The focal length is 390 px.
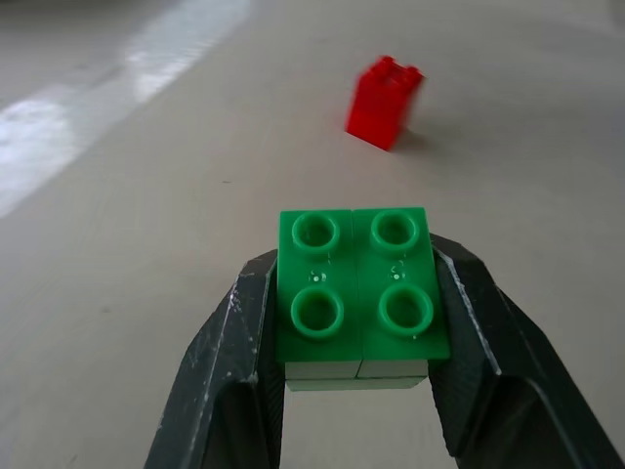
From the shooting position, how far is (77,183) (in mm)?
188

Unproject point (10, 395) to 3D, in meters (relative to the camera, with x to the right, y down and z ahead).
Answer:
(-0.103, 0.054, 0.129)

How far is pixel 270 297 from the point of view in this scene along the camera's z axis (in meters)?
0.08

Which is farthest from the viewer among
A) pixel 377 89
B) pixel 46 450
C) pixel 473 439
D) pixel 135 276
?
pixel 377 89

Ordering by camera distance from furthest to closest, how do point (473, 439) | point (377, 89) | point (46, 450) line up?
point (377, 89), point (46, 450), point (473, 439)

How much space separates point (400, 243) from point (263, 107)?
17.9 centimetres

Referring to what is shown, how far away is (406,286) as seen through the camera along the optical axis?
0.247ft

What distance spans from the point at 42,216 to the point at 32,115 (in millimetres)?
78

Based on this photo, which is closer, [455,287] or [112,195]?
[455,287]

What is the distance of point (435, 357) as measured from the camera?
0.236 ft

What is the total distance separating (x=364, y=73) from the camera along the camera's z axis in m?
0.21

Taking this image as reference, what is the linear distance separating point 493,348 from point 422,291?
0.02 meters

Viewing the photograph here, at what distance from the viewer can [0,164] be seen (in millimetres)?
190

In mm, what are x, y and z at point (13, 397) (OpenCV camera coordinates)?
(-101, 55, 129)

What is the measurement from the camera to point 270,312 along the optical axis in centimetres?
7.3

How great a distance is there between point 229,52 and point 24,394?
239 mm

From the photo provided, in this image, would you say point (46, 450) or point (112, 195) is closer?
point (46, 450)

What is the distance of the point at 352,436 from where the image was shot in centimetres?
8.9

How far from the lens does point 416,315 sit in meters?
0.08

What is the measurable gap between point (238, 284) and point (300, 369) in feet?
0.07

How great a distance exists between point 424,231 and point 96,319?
0.13 m

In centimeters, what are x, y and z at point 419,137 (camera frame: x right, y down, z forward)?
(6.7, -6.2, 24.0)

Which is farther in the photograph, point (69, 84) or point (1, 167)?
point (69, 84)
